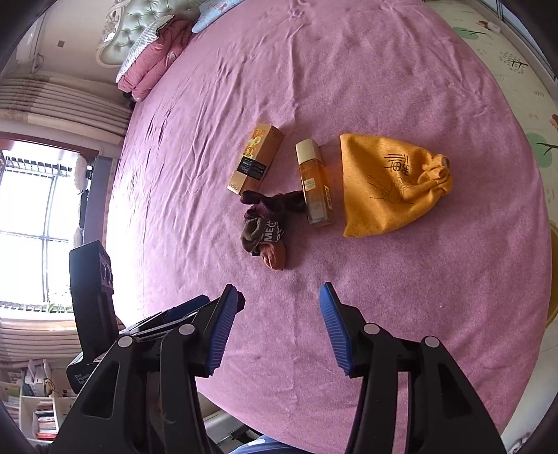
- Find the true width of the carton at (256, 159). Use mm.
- approximately 51 millimeters
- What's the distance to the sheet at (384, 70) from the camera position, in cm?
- approximately 23.1 centimeters
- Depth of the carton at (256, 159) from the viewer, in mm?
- approximately 318 millimeters
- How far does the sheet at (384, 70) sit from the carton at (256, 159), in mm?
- approximately 259 millimeters
